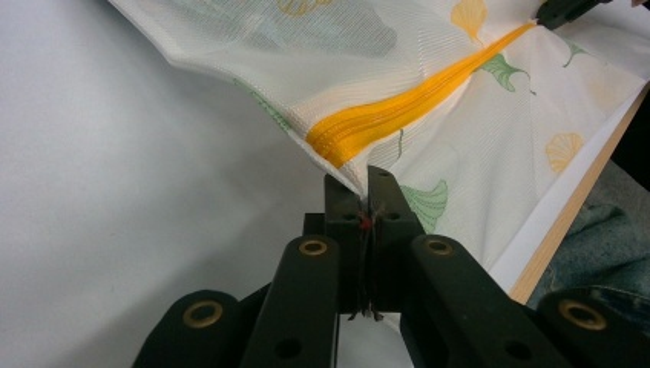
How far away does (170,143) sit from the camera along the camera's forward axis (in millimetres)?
133

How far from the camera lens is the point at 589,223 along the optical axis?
1.299 ft

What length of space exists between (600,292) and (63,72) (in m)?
0.399

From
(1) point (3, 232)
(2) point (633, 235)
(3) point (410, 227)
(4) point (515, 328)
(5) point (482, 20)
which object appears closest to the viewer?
(4) point (515, 328)

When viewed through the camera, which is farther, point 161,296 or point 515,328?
point 161,296

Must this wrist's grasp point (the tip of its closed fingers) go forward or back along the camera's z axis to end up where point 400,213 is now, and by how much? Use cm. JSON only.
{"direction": "back", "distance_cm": 3.2}

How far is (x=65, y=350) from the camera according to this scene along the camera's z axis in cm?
9.4

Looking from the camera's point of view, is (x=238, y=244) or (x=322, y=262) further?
(x=238, y=244)

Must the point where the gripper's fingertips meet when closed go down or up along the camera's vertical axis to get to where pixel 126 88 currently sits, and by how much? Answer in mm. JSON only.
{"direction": "up", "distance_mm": 47}

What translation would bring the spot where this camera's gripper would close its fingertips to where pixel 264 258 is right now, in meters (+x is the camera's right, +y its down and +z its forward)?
(-0.032, 0.020, 0.011)

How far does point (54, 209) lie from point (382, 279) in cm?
10.8

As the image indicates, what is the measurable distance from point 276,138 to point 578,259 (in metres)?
0.369

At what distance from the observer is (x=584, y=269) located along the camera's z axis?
343mm

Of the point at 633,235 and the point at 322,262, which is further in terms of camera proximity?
the point at 633,235

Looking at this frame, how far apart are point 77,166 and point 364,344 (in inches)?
4.67

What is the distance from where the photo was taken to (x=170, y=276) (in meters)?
0.111

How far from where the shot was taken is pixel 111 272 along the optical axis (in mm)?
106

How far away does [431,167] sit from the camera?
170mm

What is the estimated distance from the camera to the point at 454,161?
178 millimetres

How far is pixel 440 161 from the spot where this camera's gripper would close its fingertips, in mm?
81

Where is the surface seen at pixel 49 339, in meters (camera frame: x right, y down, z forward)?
(-0.079, 0.044, 0.094)

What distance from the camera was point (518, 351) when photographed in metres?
0.047

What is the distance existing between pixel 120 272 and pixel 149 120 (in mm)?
61

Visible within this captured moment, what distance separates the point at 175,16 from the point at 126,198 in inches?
2.91

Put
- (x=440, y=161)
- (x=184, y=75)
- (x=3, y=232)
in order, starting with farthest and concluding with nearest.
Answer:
(x=440, y=161) → (x=184, y=75) → (x=3, y=232)

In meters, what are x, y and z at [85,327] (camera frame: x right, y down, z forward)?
(-0.071, 0.043, 0.098)

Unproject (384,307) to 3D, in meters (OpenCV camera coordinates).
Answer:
(0.014, 0.030, 0.080)
